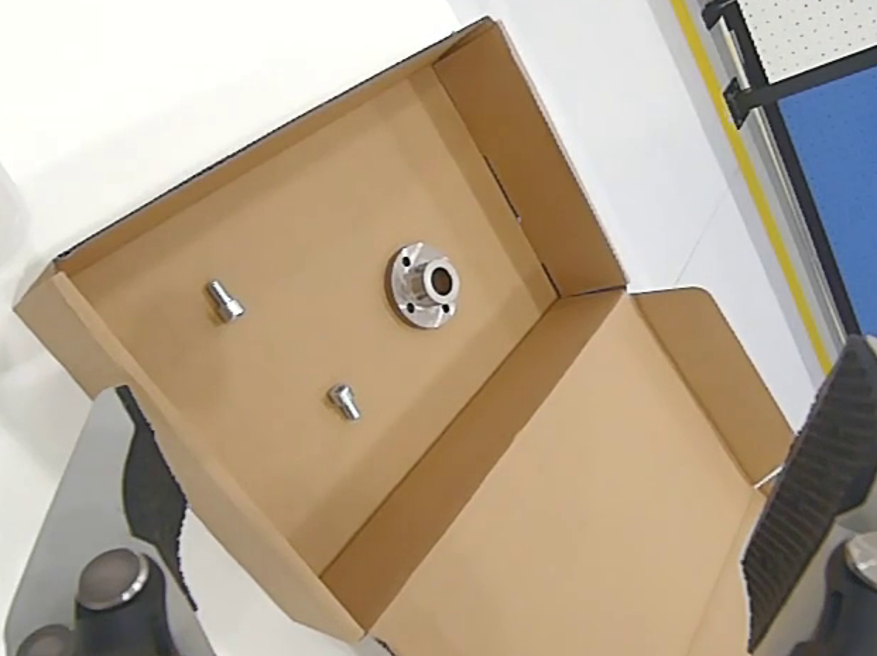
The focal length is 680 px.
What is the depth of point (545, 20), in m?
1.40
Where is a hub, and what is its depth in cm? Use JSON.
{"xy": [422, 278], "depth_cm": 42.0}
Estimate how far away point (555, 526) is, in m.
0.40
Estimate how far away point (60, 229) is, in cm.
29.9
